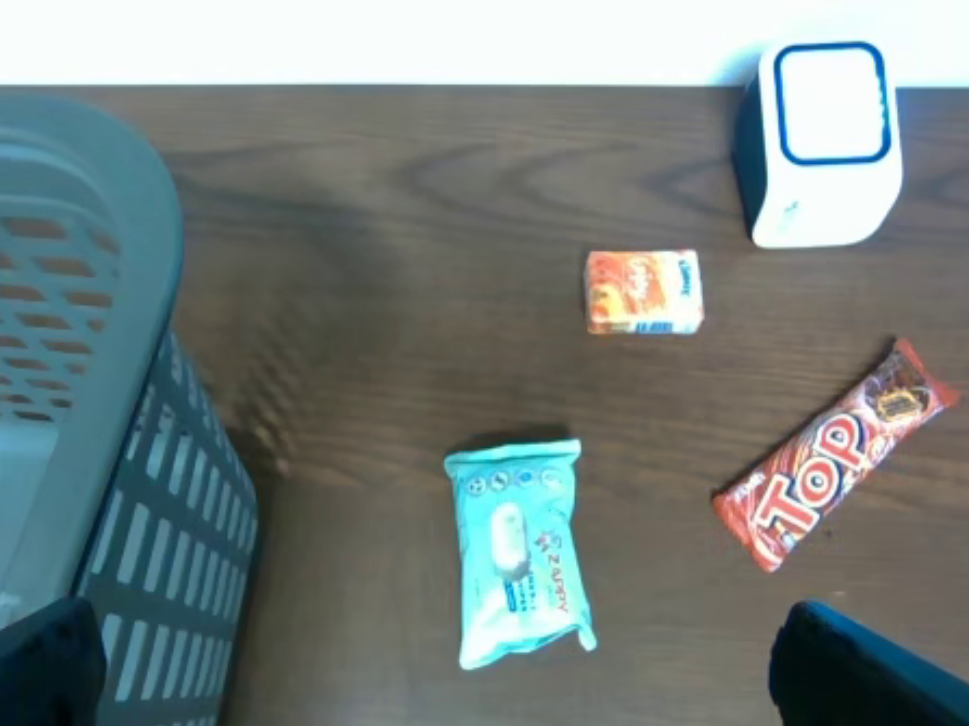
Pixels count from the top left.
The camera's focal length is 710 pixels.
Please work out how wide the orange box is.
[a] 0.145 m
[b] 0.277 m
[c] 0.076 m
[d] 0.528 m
c
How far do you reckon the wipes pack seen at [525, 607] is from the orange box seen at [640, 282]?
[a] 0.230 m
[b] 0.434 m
a
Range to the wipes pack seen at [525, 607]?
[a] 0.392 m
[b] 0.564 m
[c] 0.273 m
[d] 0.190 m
a
